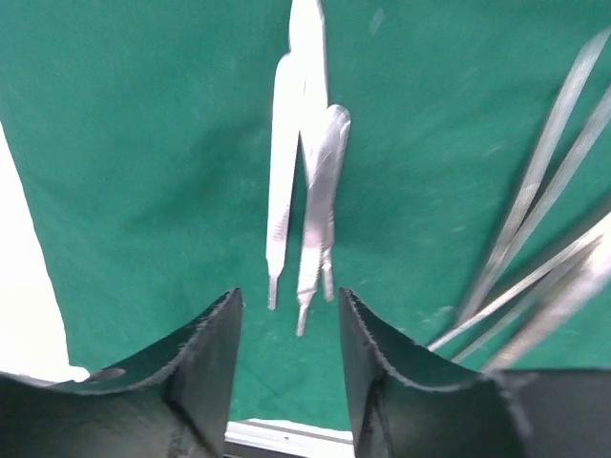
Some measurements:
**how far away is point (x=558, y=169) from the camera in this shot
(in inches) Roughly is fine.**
6 inches.

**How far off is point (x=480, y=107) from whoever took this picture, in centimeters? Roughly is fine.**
14 centimeters.

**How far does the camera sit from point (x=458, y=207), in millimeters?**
159 millimeters.

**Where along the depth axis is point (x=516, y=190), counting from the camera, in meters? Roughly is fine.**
0.15 meters.

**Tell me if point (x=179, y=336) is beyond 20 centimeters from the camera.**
No.

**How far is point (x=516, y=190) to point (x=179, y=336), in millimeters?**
138 millimeters.

